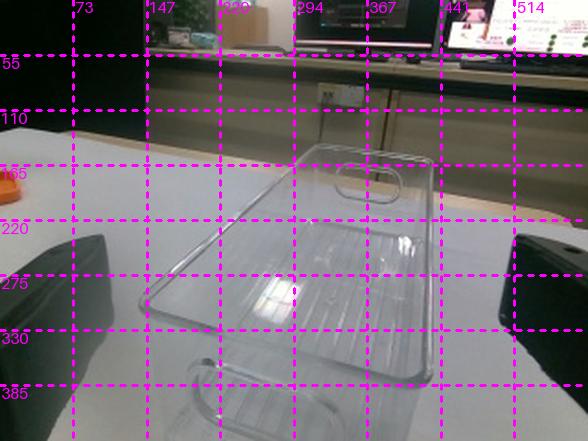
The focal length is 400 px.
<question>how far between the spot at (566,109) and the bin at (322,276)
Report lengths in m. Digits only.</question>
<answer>1.38</answer>
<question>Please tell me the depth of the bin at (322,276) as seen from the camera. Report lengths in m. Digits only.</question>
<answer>0.30</answer>
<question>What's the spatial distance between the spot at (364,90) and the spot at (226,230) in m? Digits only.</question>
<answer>1.39</answer>
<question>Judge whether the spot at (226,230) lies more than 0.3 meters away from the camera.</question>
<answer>No</answer>
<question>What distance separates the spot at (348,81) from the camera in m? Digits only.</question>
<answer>1.12</answer>
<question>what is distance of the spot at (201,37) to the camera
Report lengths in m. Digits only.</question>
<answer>1.95</answer>
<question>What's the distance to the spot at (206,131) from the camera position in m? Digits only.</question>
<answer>1.72</answer>
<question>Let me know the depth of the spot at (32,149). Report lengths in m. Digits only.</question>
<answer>0.53</answer>
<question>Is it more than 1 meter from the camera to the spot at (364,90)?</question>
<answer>Yes</answer>
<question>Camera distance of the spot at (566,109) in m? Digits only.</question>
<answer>1.31</answer>
